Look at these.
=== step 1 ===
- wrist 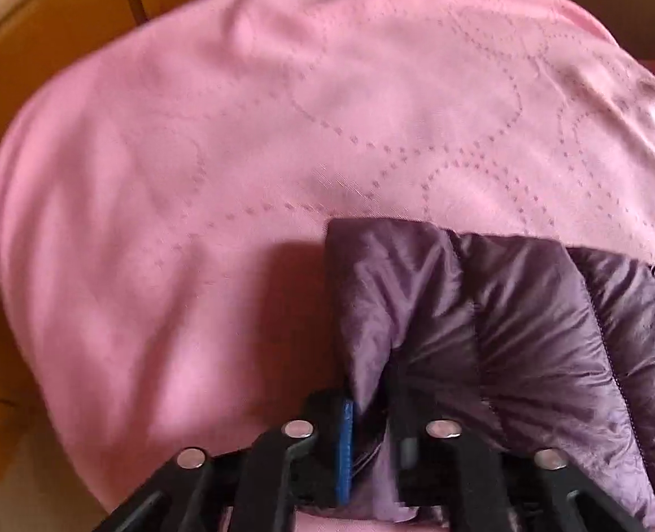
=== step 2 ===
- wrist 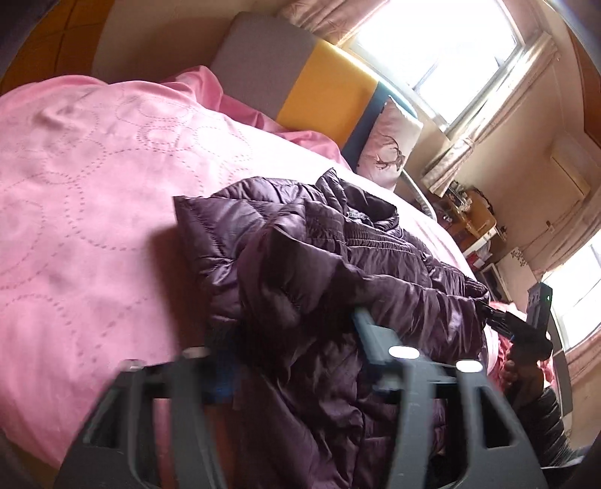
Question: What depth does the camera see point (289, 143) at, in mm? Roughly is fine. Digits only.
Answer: 470

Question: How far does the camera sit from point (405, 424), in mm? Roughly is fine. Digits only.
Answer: 42

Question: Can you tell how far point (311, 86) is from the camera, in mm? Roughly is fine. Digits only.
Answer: 877

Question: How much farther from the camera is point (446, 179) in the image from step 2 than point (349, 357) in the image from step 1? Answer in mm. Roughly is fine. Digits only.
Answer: 1524

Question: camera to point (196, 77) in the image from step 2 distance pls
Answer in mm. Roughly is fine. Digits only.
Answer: 602

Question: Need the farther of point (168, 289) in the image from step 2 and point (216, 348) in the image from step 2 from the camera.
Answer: point (168, 289) in the image from step 2

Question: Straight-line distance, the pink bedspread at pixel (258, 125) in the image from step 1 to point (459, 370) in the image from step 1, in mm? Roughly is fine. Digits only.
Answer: 166

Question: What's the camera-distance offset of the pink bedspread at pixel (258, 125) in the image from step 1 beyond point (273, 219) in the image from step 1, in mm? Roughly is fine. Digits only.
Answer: 29

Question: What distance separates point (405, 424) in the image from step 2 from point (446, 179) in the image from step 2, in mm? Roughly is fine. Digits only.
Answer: 2098

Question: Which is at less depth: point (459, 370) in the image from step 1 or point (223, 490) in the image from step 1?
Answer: point (223, 490) in the image from step 1

